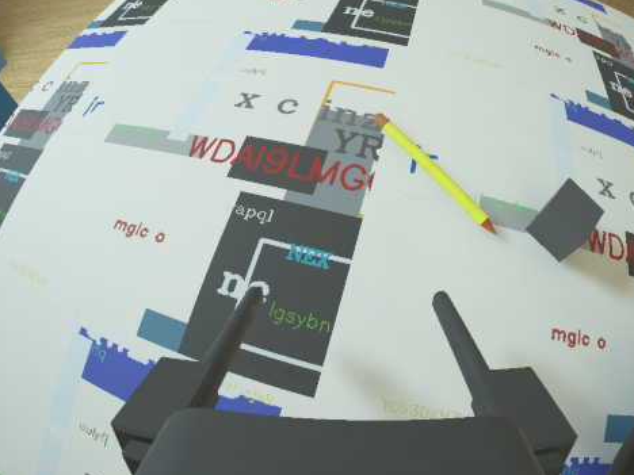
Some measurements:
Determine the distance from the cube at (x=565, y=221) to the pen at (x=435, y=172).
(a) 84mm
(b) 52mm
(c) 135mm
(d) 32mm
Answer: (a) 84mm
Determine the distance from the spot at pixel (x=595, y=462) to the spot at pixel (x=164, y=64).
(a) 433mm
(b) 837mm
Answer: (a) 433mm
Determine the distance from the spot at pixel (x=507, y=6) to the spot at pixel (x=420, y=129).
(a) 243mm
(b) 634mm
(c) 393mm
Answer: (a) 243mm
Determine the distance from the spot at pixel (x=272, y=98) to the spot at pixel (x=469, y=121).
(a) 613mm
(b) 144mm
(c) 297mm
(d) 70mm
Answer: (b) 144mm
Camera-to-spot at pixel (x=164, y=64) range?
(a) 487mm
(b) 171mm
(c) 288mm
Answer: (c) 288mm
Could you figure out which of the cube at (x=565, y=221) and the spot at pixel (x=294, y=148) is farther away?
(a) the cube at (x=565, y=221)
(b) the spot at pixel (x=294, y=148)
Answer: (b) the spot at pixel (x=294, y=148)
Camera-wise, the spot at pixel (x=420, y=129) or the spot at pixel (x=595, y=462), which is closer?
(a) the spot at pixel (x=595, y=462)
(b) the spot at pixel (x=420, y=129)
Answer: (a) the spot at pixel (x=595, y=462)
